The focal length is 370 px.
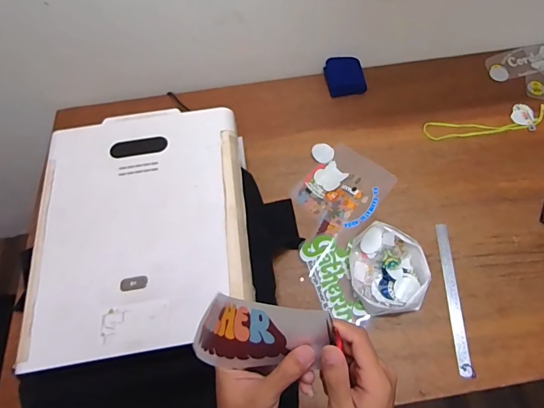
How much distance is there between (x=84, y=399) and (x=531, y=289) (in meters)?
0.96

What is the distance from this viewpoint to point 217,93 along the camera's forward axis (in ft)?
3.80

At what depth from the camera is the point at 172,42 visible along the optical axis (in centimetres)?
104.8

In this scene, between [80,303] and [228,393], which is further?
[80,303]

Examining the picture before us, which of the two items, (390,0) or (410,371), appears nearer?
(410,371)

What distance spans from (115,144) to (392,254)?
65.9 centimetres

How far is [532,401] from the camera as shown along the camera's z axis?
1.35m

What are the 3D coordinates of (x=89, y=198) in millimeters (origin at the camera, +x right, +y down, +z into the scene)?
(-365, -11, 797)

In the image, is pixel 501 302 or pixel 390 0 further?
pixel 390 0

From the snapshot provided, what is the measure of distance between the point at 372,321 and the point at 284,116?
61.4cm

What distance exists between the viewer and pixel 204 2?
962 mm

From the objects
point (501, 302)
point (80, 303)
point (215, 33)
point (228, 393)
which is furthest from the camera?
point (215, 33)

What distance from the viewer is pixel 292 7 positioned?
102.0 cm

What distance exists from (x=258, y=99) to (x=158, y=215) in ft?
1.73

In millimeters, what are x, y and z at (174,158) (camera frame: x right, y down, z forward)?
(-207, -99, 831)

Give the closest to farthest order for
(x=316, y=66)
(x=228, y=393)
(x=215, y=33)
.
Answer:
(x=228, y=393) < (x=215, y=33) < (x=316, y=66)

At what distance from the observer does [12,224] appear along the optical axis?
190.1 centimetres

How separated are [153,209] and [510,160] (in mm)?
884

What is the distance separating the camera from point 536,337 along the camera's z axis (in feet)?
2.44

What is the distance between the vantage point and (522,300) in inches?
30.66

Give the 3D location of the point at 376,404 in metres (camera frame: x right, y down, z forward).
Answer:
(0.084, 0.162, 0.295)

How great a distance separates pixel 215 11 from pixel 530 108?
0.91 meters

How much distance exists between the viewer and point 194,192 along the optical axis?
781 millimetres
